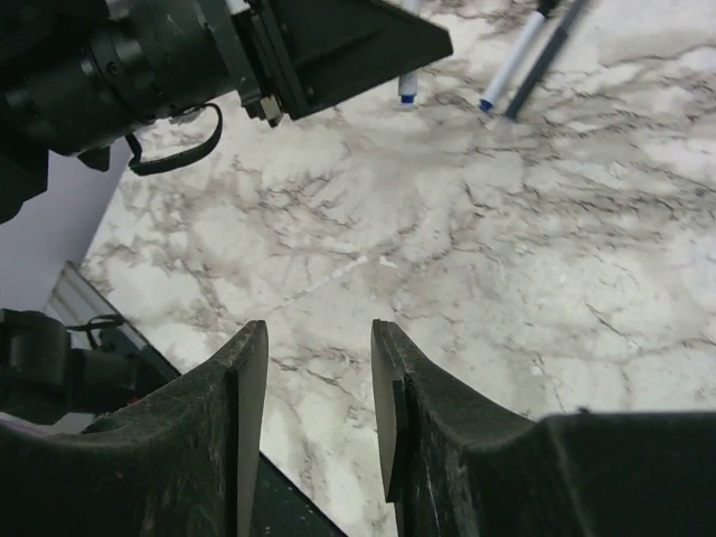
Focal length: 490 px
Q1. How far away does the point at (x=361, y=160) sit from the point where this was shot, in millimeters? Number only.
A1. 399

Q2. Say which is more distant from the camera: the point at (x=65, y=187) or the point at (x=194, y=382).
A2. point at (x=65, y=187)

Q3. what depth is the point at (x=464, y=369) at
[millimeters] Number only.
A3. 298

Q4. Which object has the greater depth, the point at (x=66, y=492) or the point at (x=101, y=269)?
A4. point at (x=101, y=269)

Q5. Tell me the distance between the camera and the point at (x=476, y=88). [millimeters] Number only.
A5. 352

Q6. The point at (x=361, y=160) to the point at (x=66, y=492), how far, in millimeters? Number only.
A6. 373

